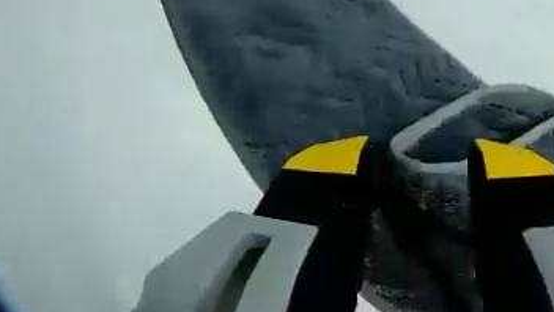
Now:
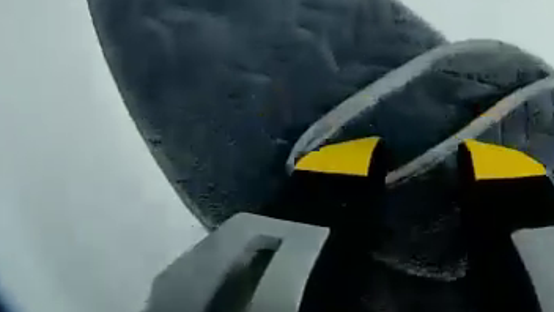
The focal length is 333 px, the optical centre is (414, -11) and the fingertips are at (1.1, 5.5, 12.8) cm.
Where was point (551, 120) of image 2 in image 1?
out of view
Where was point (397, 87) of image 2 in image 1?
[454, 114]
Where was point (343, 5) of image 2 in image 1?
[405, 49]
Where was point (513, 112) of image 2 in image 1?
[544, 137]
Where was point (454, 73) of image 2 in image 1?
[498, 106]
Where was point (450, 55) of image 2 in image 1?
[492, 94]
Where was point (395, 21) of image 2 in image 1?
[446, 65]
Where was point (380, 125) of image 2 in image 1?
[447, 137]
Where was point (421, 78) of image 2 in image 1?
[472, 108]
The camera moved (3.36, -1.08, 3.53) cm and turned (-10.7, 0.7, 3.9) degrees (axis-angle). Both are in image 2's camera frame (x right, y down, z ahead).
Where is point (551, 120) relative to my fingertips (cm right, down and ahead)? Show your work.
Match in image 1: out of view, so can't triangulate
Depth ~ 14.1 cm
Right of the camera ~ 6.6 cm
Down from the camera ~ 6.2 cm
From the fingertips = (right, down, depth) - fingertips = (6.6, 6.2, 14.1) - (1.1, 5.5, 12.8) = (5.5, 0.7, 1.3) cm
If I closed now, would that point be between the fingertips? no
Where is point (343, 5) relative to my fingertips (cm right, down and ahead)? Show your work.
Match in image 1: (405, 49)
Lens distortion: small
With the camera's turn undone = (405, 49) rotated by (10.7, -0.7, -3.9) degrees = (403, -13)
Shift in x = 403 - 343 = 60 px
Pixels from centre = 403 - 414 = -11 px
Depth = (focal length * move right - pixels from centre * move ahead) / shift = (333 * 3.36 - (-11) * 3.53) / 60 = (1118.88 - (-38.83)) / 60 = 1157.71 / 60 = 19.3 cm
Right of the camera = (x - centre x) * depth / focal length = (343 - 414) * 19.3 / 333 = -4.1 cm
Down from the camera = (y - centre y) * depth / focal length = (5 - (-11)) * 19.3 / 333 = 0.9 cm
From the fingertips = (right, down, depth) - fingertips = (-4.1, 0.9, 19.3) - (1.1, 5.5, 12.8) = (-5.2, -4.6, 6.5) cm
If I closed now, would that point be between the fingertips? no
